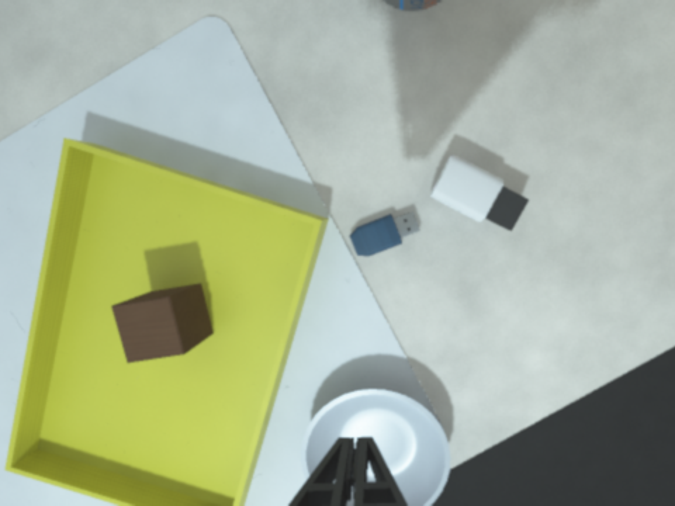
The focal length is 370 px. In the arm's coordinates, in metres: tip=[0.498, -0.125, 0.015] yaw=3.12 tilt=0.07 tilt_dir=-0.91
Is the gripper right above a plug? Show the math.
Plug: at (383, 234)
Spot straight below the gripper: (378, 322)
Gap right in the image: about 0.005 m
Gap up in the image: about 0.055 m
Image right, in the arm's axes = (cos(yaw), sin(yaw)) = (cos(3.12), sin(3.12)) = (-1.000, 0.022)
Image up, in the arm's axes = (-sin(yaw), cos(yaw)) = (-0.022, -1.000)
Move = gap right * image right + gap up * image up = 0.005 * (-1.000, 0.022) + 0.055 * (-0.022, -1.000) = (-0.006, -0.055) m
Target = tip + move = (0.498, -0.125) + (-0.006, -0.055) = (0.492, -0.180) m
Distance to move = sqrt((-0.006)^2 + (-0.055)^2) = 0.055 m
Lined up (within 0.02 m)? 0.055 >= 0.02, so no
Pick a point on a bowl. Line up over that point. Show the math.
Bowl: at (395, 436)
Spot straight below the gripper: (378, 322)
Gap right in the image: about 0.009 m
Gap up in the image: about -0.073 m
Image right, in the arm's axes = (cos(yaw), sin(yaw)) = (cos(3.12), sin(3.12)) = (-1.000, 0.022)
Image up, in the arm's axes = (-sin(yaw), cos(yaw)) = (-0.022, -1.000)
Move = gap right * image right + gap up * image up = 0.009 * (-1.000, 0.022) + (-0.073) * (-0.022, -1.000) = (-0.007, 0.073) m
Target = tip + move = (0.498, -0.125) + (-0.007, 0.073) = (0.491, -0.052) m
Distance to move = sqrt((-0.007)^2 + 0.073^2) = 0.073 m
Lined up already (within 0.02 m)? 0.073 >= 0.02, so no
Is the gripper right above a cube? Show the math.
Cube: at (162, 322)
Spot straight below the gripper: (378, 322)
Gap right in the image: about -0.110 m
Gap up in the image: about 0.015 m
Image right, in the arm's axes = (cos(yaw), sin(yaw)) = (cos(3.12), sin(3.12)) = (-1.000, 0.022)
Image up, in the arm's axes = (-sin(yaw), cos(yaw)) = (-0.022, -1.000)
Move = gap right * image right + gap up * image up = -0.110 * (-1.000, 0.022) + 0.015 * (-0.022, -1.000) = (0.110, -0.017) m
Target = tip + move = (0.498, -0.125) + (0.110, -0.017) = (0.608, -0.142) m
Distance to move = sqrt(0.110^2 + (-0.017)^2) = 0.111 m
Lined up (within 0.02 m)? 0.111 >= 0.02, so no
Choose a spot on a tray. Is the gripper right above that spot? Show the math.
Tray: at (168, 402)
Spot straight below the gripper: (378, 322)
Gap right in the image: about -0.136 m
Gap up in the image: about -0.049 m
Image right, in the arm's axes = (cos(yaw), sin(yaw)) = (cos(3.12), sin(3.12)) = (-1.000, 0.022)
Image up, in the arm's axes = (-sin(yaw), cos(yaw)) = (-0.022, -1.000)
Move = gap right * image right + gap up * image up = -0.136 * (-1.000, 0.022) + (-0.049) * (-0.022, -1.000) = (0.137, 0.046) m
Target = tip + move = (0.498, -0.125) + (0.137, 0.046) = (0.635, -0.079) m
Distance to move = sqrt(0.137^2 + 0.046^2) = 0.145 m
Lined up (within 0.02 m)? 0.145 >= 0.02, so no
